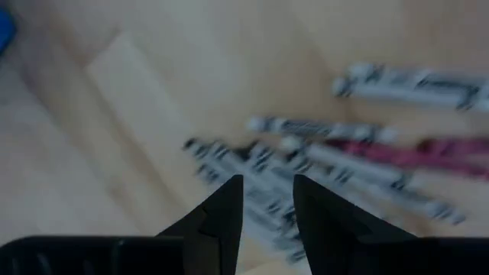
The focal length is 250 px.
Prompt: Depth reading at the white crayon @ (362, 132)? Answer in centimeters.
Response: 14.5 centimeters

Prompt: Operator check: the white crayon @ (362, 132) left or right of TCP?
Response: Right

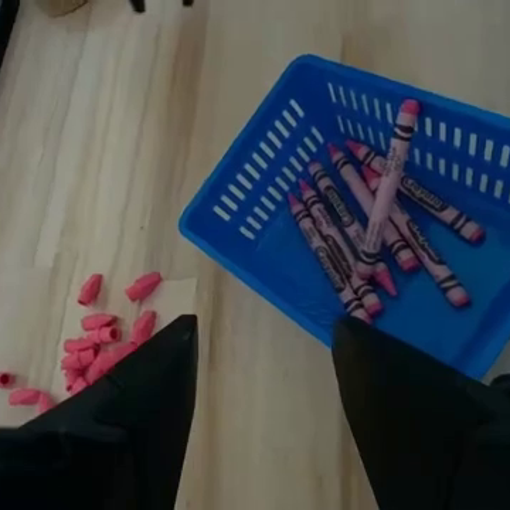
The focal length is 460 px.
Prompt: Depth reading at the crayon @ (352, 299)? Answer in centimeters.
Response: 23.1 centimeters

Prompt: Operator check: the crayon @ (352, 299) left or right of TCP?
Response: Right

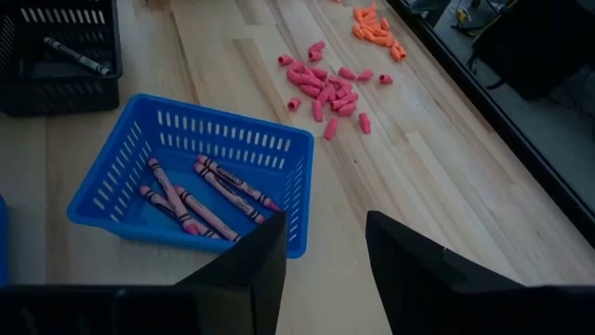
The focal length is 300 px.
Prompt: Depth reading at the red crayon @ (195, 228)? Answer in centimeters.
Response: 23.7 centimeters

Prompt: Operator check: the red crayon @ (195, 228) left or right of TCP?
Response: Left

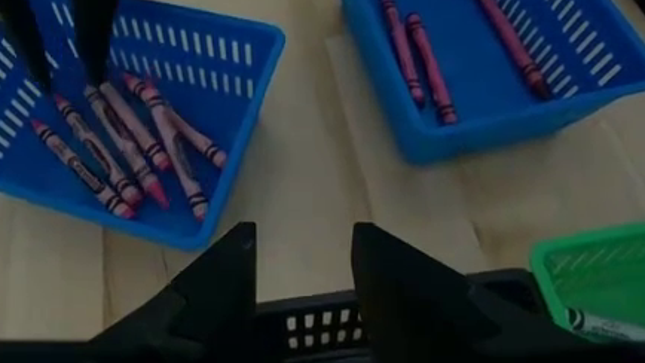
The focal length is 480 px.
Prompt: Depth reading at the blue tray @ (207, 54)? Answer in centimeters.
Response: 25.2 centimeters

Prompt: Operator check: the blue tray @ (207, 54) left or right of TCP?
Response: Left

